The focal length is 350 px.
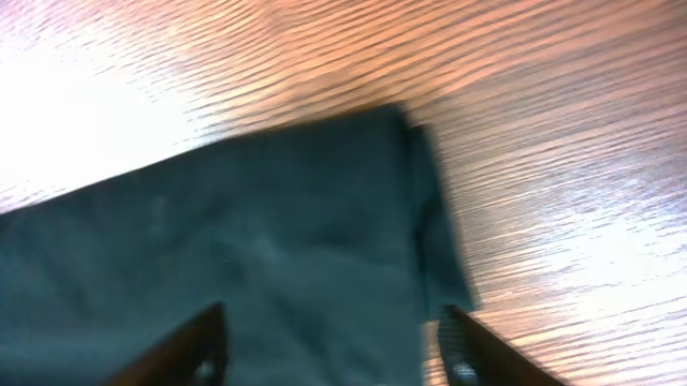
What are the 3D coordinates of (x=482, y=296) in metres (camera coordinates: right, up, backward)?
(0.066, -0.048, -0.160)

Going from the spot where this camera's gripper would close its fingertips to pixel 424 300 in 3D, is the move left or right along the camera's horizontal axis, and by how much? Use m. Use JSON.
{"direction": "right", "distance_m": 0.039}

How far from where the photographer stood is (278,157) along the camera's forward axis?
0.15 metres

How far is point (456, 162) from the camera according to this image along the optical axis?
0.14 meters

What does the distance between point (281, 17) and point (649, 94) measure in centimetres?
14.2

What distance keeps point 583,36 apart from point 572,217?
7.1 cm

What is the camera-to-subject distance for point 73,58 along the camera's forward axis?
144 millimetres

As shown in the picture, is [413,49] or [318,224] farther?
[318,224]

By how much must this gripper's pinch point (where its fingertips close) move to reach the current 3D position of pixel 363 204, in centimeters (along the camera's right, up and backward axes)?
(1.0, 2.9, -5.7)

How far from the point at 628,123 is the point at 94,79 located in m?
0.22

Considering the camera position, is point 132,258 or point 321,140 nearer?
point 321,140

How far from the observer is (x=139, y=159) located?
0.509ft

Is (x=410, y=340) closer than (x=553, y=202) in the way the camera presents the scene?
No

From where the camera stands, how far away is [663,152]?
13.5 cm

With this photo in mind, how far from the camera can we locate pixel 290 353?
0.584 feet

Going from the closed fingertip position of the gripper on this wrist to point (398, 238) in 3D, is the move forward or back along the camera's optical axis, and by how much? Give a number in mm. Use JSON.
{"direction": "forward", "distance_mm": 59}

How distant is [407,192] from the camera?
14.8 cm

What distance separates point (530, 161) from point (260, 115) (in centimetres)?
11.2

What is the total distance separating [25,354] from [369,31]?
252mm

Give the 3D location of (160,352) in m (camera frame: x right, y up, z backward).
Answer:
(-0.034, -0.030, -0.064)

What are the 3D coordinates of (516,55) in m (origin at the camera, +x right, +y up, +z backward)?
(0.066, 0.051, -0.129)

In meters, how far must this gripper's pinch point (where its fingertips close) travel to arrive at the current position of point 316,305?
0.08

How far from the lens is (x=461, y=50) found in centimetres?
13.1

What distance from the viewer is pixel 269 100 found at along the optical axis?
0.467ft
